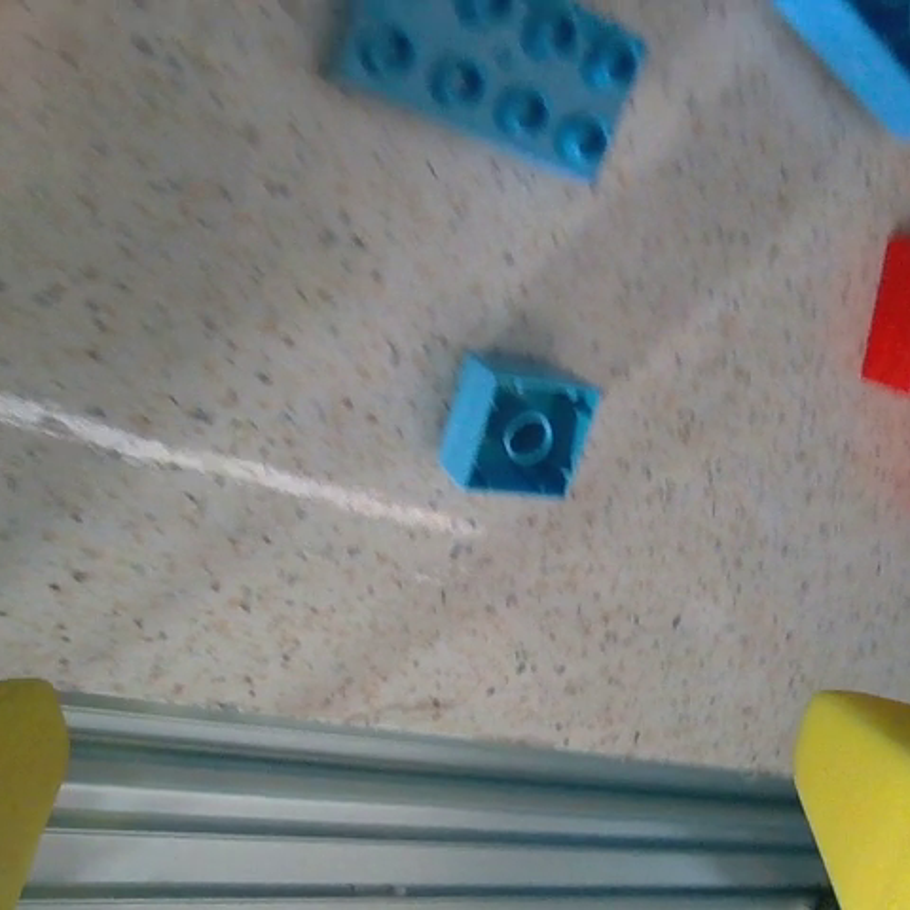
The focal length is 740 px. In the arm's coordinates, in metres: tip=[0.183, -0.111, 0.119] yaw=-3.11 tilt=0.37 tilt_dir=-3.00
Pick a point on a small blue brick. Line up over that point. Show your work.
Small blue brick: pixel (522, 427)
Where the gripper would land: (272, 417)
Gap right in the image ≈ 0.059 m
Gap up in the image ≈ -0.003 m
Image right, in the arm's axes = (cos(yaw), sin(yaw)) = (cos(-3.11), sin(-3.11)) = (-1.000, -0.032)
Image up, in the arm's axes = (-sin(yaw), cos(yaw)) = (0.032, -1.000)
Move = gap right × image right + gap up × image up = 0.059 × (-1.000, -0.032) + (-0.003) × (0.032, -1.000) = (-0.059, 0.001) m
New position = tip + move = (0.183, -0.111) + (-0.059, 0.001) = (0.124, -0.110) m
Length of the move = √((-0.059)² + 0.001²) = 0.059 m
Lined up before the move (within 0.02 m)? 0.059 ≥ 0.02, so no
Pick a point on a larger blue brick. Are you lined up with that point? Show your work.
Larger blue brick: pixel (491, 72)
Where the gripper would land: (272, 417)
Gap right in the image ≈ 0.047 m
Gap up in the image ≈ 0.078 m
Image right, in the arm's axes = (cos(yaw), sin(yaw)) = (cos(-3.11), sin(-3.11)) = (-1.000, -0.032)
Image up, in the arm's axes = (-sin(yaw), cos(yaw)) = (0.032, -1.000)
Move = gap right × image right + gap up × image up = 0.047 × (-1.000, -0.032) + 0.078 × (0.032, -1.000) = (-0.045, -0.080) m
New position = tip + move = (0.183, -0.111) + (-0.045, -0.080) = (0.138, -0.191) m
Length of the move = √((-0.045)² + (-0.080)²) = 0.092 m
Lined up (within 0.02 m)? 0.092 ≥ 0.02, so no
